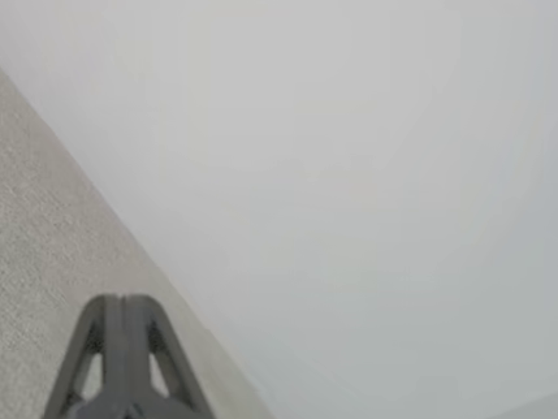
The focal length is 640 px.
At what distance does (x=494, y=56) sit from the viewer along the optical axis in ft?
2.200

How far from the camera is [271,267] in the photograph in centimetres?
76.5

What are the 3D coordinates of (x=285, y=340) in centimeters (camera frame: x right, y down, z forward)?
(0.6, 16.3, 82.2)

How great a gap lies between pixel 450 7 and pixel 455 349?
0.423m

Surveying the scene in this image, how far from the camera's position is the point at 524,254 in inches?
31.32

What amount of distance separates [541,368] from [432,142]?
14.28 inches

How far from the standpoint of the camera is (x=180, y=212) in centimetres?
71.3

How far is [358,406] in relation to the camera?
0.891m

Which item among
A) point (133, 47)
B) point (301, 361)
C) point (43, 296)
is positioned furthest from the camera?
point (301, 361)

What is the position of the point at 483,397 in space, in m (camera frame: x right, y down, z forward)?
(0.255, 0.243, 0.905)

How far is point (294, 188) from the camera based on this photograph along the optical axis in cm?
71.7

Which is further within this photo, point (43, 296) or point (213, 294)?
point (213, 294)

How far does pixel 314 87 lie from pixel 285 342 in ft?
1.083

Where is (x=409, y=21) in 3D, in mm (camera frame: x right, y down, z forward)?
(116, -175, 643)

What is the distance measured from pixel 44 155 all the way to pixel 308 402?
0.585 m

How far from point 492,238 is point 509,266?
0.149 ft

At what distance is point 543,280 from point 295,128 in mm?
351

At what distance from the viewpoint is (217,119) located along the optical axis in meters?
0.665

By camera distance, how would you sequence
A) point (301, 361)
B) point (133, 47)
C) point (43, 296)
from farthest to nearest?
point (301, 361) → point (133, 47) → point (43, 296)

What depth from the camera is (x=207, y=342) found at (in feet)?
1.684

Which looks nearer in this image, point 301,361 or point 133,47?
point 133,47

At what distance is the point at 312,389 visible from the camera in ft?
2.849
